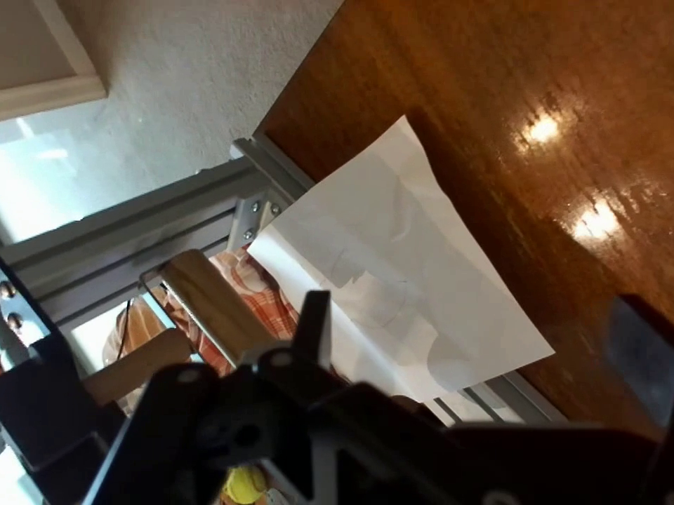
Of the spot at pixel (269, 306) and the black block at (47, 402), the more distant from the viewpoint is the spot at pixel (269, 306).
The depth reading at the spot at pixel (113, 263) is 40.7 centimetres.
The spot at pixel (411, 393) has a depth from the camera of 48.8 centimetres.
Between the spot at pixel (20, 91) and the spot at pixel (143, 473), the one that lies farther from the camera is the spot at pixel (20, 91).
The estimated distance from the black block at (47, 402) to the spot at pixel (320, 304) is 26.6 centimetres.
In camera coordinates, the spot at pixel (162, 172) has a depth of 234.3 centimetres.
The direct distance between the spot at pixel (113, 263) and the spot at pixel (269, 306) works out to 24.0 centimetres.
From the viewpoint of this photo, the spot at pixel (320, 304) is 14.6 centimetres away.
